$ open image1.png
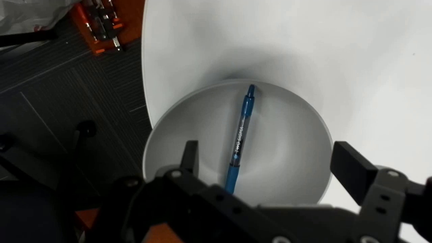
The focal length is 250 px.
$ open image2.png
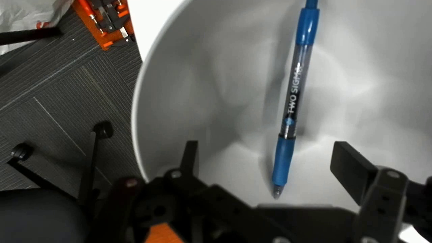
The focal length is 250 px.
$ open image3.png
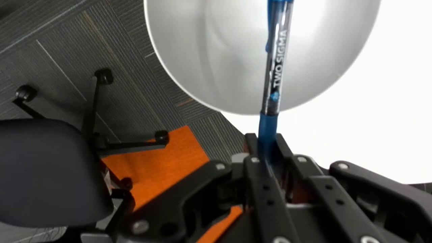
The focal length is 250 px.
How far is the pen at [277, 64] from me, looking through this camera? 127 millimeters
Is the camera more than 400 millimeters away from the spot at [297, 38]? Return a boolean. False
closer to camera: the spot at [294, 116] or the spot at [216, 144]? The spot at [294, 116]
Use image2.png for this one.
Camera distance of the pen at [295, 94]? 152 millimeters
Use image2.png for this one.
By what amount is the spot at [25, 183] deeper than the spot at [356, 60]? 947 millimeters
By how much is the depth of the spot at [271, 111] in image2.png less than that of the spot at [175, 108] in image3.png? 915 millimeters
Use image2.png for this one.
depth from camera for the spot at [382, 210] 85 millimeters
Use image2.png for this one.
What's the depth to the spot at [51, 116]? 964 millimeters
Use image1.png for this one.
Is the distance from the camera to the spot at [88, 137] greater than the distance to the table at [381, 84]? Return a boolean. True
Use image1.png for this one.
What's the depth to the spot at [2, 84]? 964 millimeters
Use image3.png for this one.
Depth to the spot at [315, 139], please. 314 millimeters
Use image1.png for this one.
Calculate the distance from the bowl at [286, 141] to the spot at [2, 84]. 1157 millimeters
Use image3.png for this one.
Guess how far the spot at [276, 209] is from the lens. 85 millimeters
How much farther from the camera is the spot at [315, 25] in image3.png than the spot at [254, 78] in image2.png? 59 millimeters
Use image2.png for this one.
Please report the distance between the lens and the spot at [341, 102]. 175 millimeters
